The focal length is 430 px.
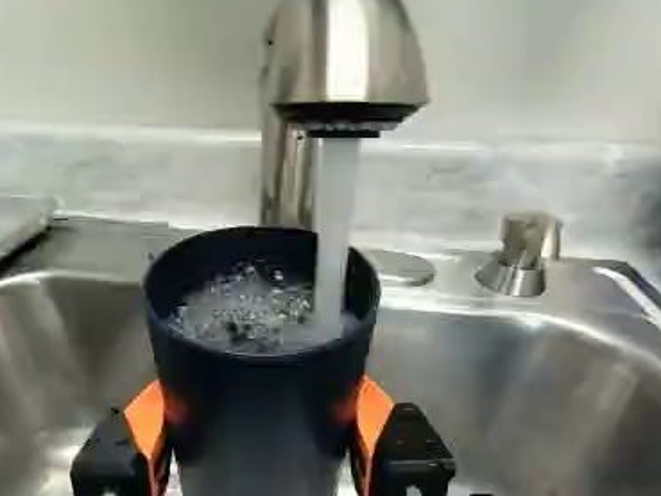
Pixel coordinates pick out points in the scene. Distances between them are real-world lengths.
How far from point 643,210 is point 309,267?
16.33 inches

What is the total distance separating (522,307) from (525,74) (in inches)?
8.28

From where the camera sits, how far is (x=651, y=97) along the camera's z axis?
444 mm

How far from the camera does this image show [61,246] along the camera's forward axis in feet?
1.293

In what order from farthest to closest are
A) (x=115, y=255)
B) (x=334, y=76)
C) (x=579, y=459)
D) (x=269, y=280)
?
1. (x=115, y=255)
2. (x=579, y=459)
3. (x=269, y=280)
4. (x=334, y=76)

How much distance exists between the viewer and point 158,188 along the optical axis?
1.485 ft

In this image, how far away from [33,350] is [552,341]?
17.47 inches

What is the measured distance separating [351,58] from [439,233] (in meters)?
0.347

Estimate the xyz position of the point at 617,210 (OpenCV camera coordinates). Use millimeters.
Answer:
(262, -30, 457)

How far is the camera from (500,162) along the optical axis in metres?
0.443

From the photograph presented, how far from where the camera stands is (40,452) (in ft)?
1.185

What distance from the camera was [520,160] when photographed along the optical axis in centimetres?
44.2

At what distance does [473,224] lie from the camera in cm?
46.3

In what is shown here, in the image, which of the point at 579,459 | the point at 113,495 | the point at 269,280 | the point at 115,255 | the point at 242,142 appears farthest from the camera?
the point at 242,142

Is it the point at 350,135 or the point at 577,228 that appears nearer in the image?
the point at 350,135

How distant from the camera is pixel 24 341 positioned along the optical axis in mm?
344

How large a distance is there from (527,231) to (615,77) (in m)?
0.176

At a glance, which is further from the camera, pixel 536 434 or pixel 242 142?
pixel 242 142

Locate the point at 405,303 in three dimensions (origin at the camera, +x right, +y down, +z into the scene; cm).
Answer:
(5.9, 4.7, 36.1)

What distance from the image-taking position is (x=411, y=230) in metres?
0.466

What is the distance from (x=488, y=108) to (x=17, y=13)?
1.510 feet

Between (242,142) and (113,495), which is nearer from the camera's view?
(113,495)

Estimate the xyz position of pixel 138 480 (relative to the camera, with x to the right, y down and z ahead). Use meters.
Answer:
(-0.057, 0.069, 0.112)
